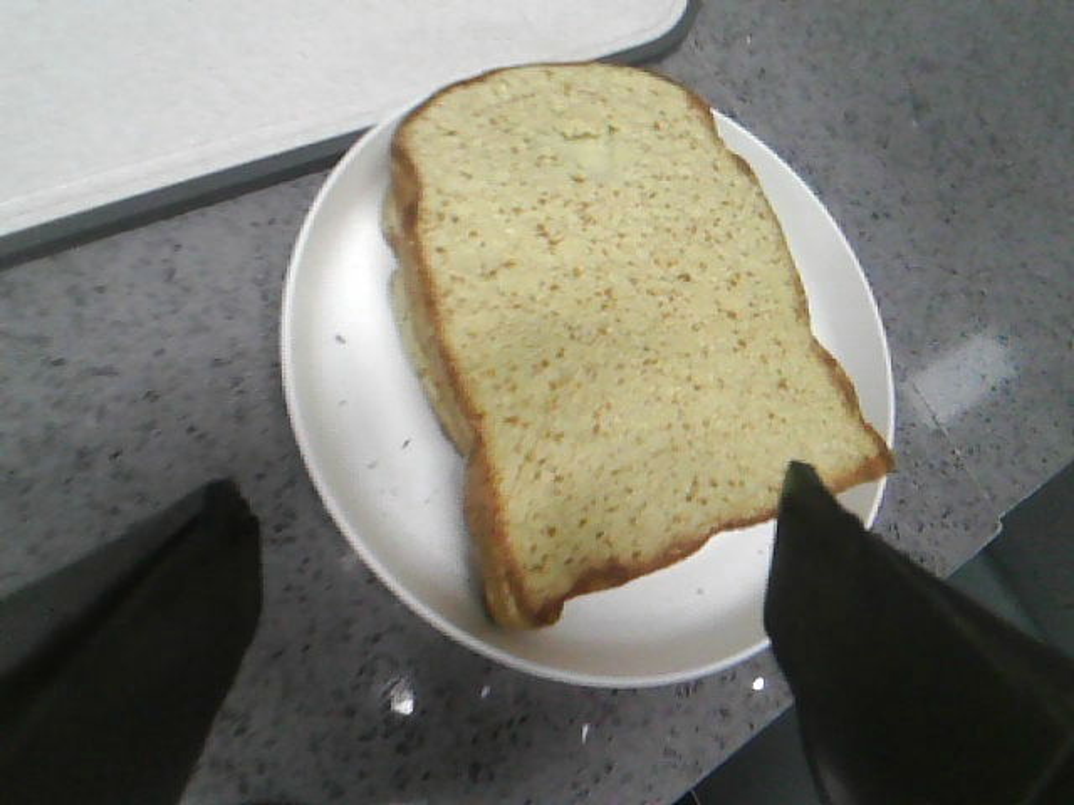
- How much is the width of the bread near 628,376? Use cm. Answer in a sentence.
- A grasp on the bread near 628,376 requires a jaw opening of about 10.9 cm.
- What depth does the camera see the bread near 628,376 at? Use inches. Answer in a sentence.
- In camera coordinates, the bread near 628,376 has a depth of 8.2 in.
